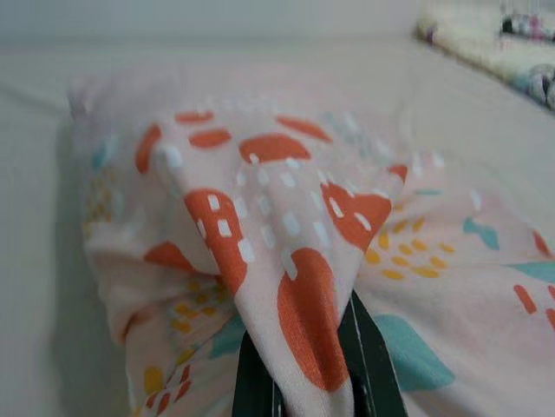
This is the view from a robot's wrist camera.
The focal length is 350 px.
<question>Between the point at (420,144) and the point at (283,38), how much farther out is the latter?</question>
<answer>34.0 centimeters</answer>
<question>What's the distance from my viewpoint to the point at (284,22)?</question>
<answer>87.8 centimeters</answer>
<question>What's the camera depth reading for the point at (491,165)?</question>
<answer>53.7 centimeters</answer>
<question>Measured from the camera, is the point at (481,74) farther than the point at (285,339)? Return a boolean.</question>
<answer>true</answer>
